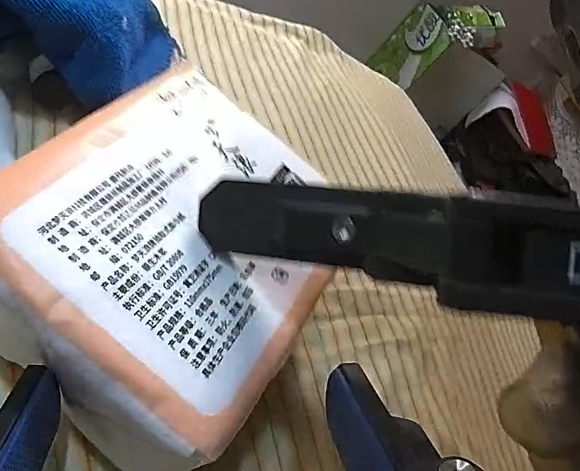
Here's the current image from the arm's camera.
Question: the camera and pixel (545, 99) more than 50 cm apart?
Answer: Yes

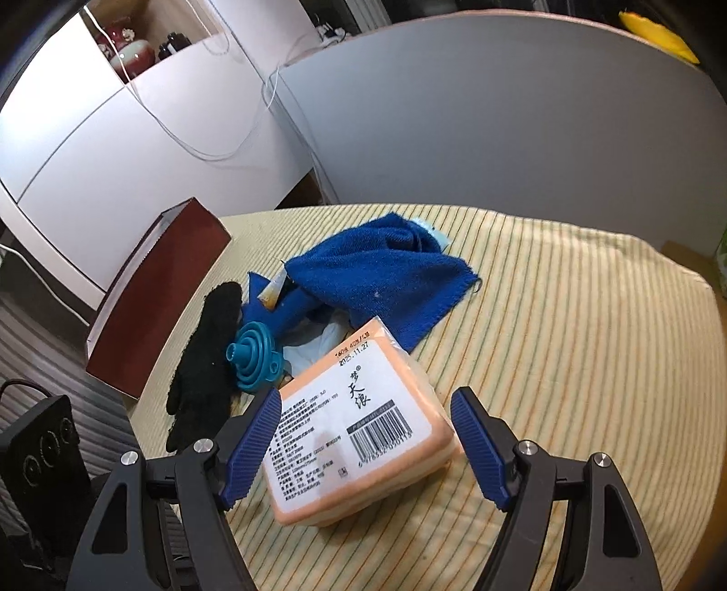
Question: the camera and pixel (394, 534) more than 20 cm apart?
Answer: No

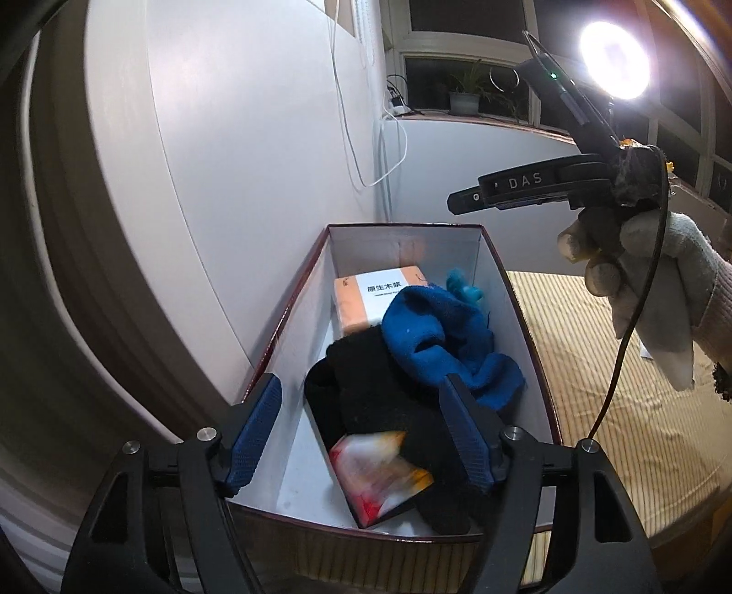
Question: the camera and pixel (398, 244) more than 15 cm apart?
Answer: Yes

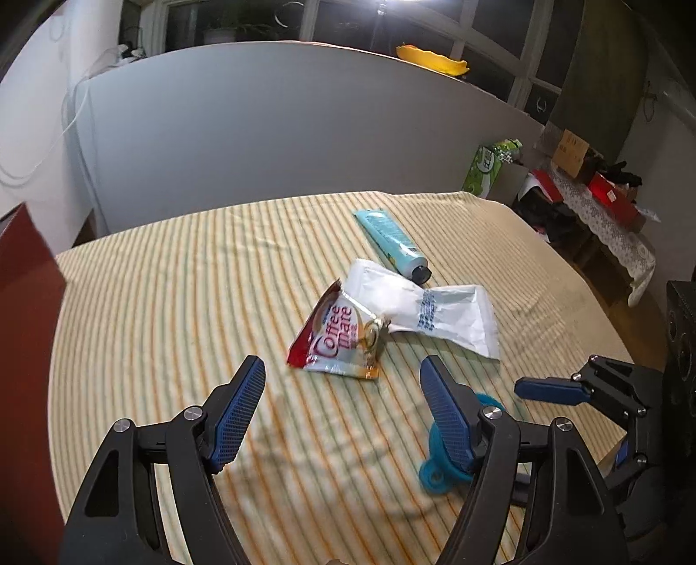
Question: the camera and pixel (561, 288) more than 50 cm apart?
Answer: No

